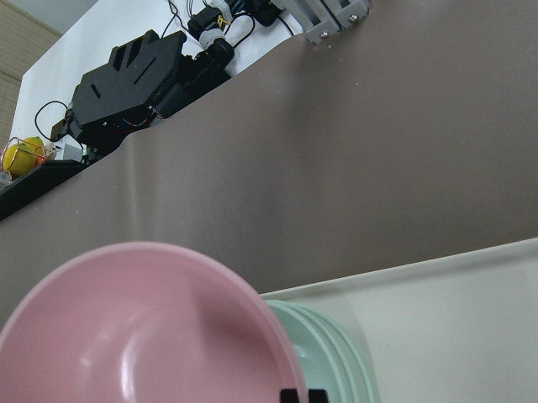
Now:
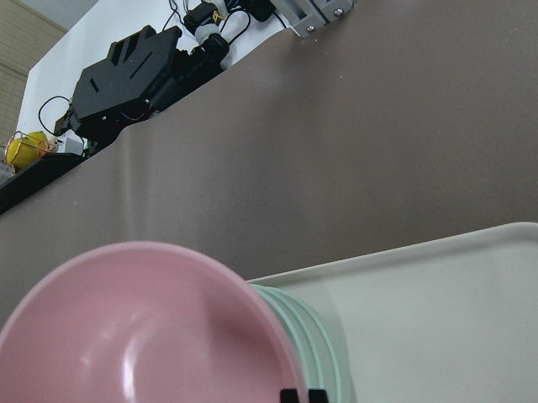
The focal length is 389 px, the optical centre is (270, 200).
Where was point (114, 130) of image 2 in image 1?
[116, 137]
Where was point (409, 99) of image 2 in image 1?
[430, 107]
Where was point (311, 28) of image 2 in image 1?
[325, 34]
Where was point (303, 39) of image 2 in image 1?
[317, 46]
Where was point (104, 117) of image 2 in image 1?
[105, 123]
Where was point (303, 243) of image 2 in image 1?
[321, 254]
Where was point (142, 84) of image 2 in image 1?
[147, 90]
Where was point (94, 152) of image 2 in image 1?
[95, 159]
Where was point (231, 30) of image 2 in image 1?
[235, 35]
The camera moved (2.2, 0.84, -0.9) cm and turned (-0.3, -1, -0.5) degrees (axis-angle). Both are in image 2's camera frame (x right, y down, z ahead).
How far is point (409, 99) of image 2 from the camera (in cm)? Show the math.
Match in image 1: (430, 107)
Lens distortion: small
With the camera's turn undone = (430, 107) rotated by (0.3, 1, 0.5) degrees = (439, 106)
Disparity in x = 439 - 409 = 30 px
Pixels from centre = 439 - 270 = 169 px
Depth = (focal length · move right - pixels from centre · move ahead) / disparity = (389 · 2.2 - 169 · (-0.9)) / 30 = (855.8 - (-152.1)) / 30 = 1007.9 / 30 = 33.6 cm
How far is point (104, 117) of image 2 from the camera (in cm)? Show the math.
Match in image 1: (105, 123)
Lens distortion: small
With the camera's turn undone = (105, 123) rotated by (0.3, 1, 0.5) degrees = (113, 120)
Disparity in x = 113 - 104 = 9 px, too small to triangulate
Depth ≈ 65.6 cm
